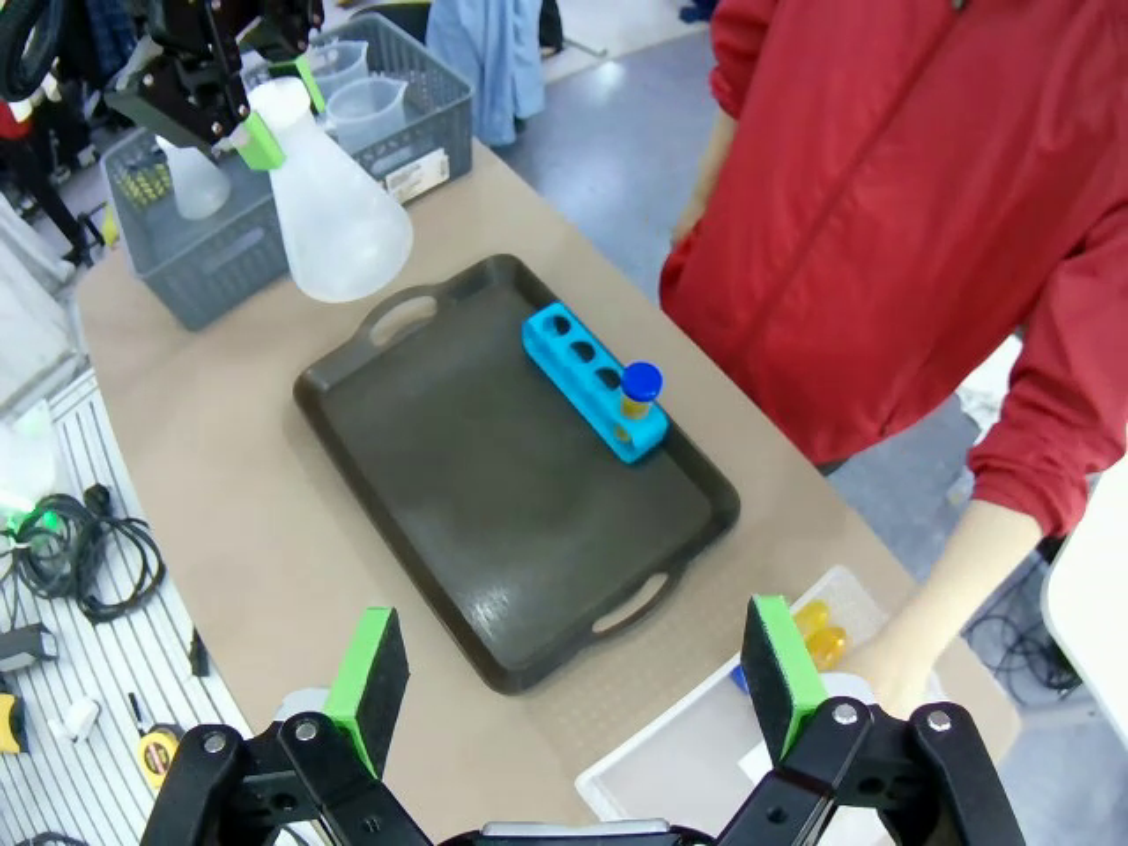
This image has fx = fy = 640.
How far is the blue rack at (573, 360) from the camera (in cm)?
61.8
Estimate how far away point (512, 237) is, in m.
0.74
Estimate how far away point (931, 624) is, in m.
0.41
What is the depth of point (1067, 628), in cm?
54.5
